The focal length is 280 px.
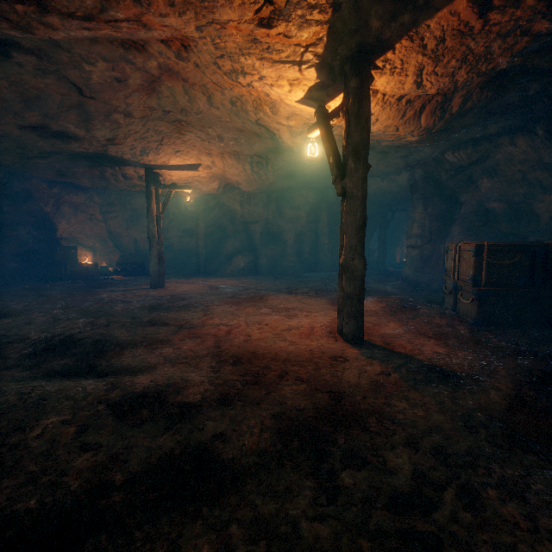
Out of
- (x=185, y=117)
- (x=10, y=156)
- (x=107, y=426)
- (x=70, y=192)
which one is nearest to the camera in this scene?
(x=107, y=426)

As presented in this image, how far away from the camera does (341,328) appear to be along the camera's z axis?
5125mm

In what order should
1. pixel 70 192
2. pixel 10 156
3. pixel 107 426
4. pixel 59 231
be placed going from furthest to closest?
pixel 59 231, pixel 70 192, pixel 10 156, pixel 107 426

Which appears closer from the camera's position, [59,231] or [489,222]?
[489,222]

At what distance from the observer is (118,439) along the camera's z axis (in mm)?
2344

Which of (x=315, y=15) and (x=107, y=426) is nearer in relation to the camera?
(x=107, y=426)

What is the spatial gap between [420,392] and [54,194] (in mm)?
18923

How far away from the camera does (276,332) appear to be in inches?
206

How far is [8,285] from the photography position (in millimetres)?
12008

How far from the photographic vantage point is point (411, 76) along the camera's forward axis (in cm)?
488

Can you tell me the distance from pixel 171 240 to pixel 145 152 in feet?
29.9

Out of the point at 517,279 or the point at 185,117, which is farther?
the point at 185,117

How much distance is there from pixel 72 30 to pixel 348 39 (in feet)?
13.1

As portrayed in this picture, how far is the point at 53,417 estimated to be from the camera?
2.52m

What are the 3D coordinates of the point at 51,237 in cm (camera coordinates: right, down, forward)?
(-1337, -228, 1642)

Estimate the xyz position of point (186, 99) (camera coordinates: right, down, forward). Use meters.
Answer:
(-2.28, -4.50, 7.05)

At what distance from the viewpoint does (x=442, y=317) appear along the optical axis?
6.43 meters

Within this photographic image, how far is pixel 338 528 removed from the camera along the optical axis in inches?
65.5

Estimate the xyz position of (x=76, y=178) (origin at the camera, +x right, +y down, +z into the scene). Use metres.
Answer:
(-8.58, -4.17, 11.86)

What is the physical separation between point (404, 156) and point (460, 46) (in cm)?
692

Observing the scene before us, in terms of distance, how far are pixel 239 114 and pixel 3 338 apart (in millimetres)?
7154

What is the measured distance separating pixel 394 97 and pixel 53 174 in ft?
41.5

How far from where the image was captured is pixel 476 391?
308 centimetres
